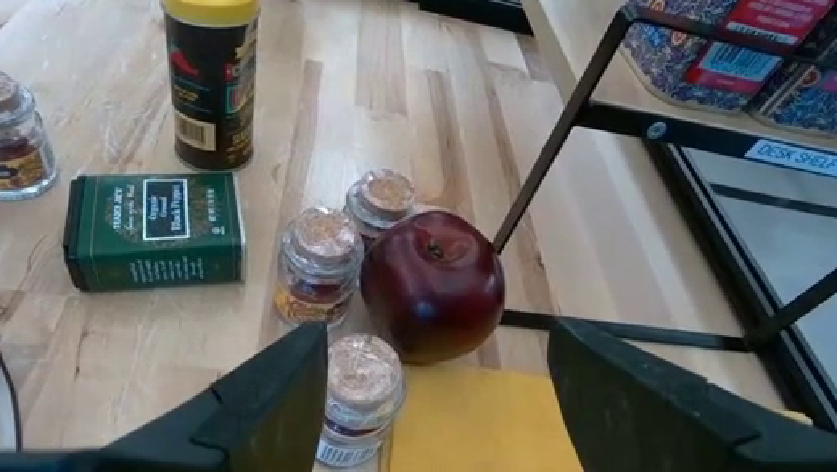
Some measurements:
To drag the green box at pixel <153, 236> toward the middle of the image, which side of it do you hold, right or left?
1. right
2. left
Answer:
1
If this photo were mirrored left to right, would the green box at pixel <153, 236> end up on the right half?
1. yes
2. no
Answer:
1
